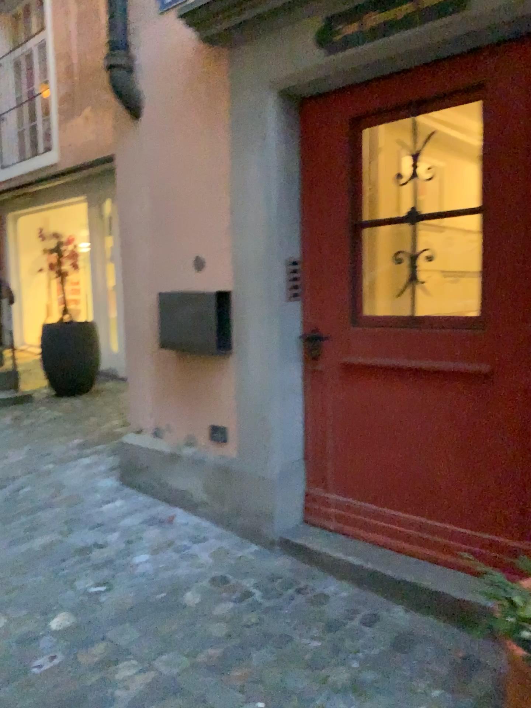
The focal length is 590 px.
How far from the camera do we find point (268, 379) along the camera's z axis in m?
2.57

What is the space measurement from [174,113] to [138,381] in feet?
4.53

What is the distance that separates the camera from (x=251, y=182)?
2.54m

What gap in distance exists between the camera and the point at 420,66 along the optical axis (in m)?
2.22

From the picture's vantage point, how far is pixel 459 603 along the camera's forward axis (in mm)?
2057

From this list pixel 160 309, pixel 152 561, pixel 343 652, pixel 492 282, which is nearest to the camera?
pixel 343 652

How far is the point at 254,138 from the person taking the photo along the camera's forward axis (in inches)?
98.8

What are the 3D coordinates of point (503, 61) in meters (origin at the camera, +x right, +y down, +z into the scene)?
(0.81, -0.96, 1.99)

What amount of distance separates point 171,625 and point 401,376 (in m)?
1.25

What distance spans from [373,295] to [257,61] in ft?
5.58

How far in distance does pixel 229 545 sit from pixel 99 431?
6.12 feet

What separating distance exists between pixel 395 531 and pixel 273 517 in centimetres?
53

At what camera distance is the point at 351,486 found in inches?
101

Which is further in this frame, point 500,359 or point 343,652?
point 500,359

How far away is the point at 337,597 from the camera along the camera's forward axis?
2.21 metres

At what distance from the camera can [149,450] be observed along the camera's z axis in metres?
3.14

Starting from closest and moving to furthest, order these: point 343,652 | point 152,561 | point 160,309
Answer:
1. point 343,652
2. point 152,561
3. point 160,309

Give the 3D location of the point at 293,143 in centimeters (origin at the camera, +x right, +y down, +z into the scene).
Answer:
(13, -89, 260)

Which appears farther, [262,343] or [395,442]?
[262,343]

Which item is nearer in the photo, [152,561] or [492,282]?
[492,282]

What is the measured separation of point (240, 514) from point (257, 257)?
117 cm

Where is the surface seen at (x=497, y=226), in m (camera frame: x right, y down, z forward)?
(0.81, -0.41, 2.03)

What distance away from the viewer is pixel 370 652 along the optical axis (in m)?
1.92
